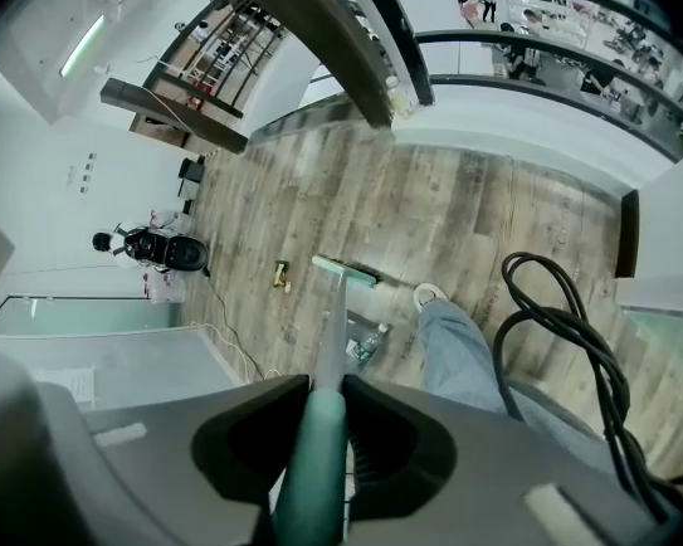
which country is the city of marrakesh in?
morocco

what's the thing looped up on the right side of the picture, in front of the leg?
a thick black cable

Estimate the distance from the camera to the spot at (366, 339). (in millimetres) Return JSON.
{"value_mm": 844}

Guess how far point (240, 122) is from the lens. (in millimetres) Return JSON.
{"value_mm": 1532}

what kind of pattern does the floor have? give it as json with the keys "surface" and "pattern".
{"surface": "floor", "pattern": "wood grain planks"}

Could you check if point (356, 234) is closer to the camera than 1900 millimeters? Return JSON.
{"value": true}

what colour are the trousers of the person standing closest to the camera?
the trousers are light blue.

